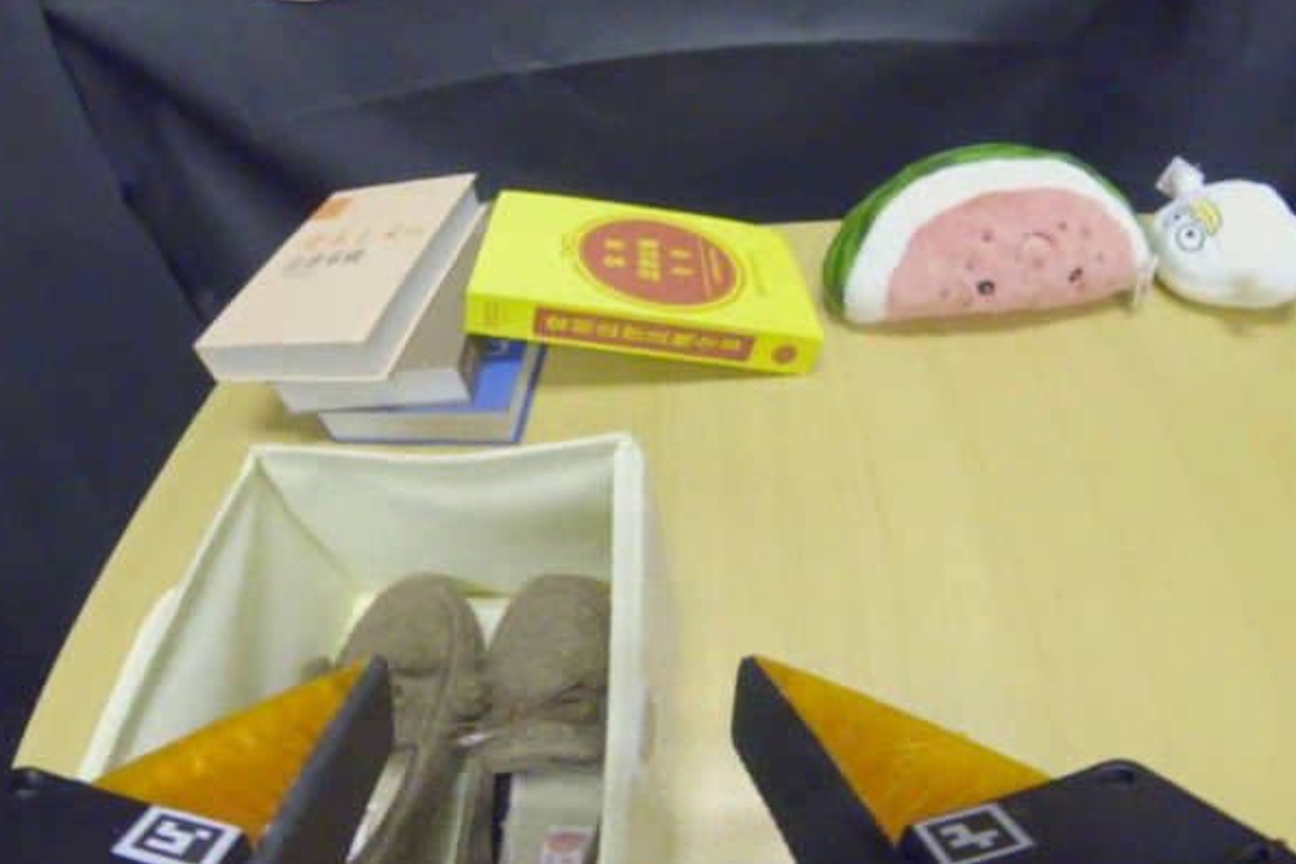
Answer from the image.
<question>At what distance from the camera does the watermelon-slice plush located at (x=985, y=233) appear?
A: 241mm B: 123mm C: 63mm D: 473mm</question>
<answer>D</answer>
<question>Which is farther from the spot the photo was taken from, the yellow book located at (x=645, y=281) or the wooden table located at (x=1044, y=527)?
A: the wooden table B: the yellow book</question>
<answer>B</answer>
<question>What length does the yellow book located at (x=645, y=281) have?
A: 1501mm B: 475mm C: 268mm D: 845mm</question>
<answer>C</answer>
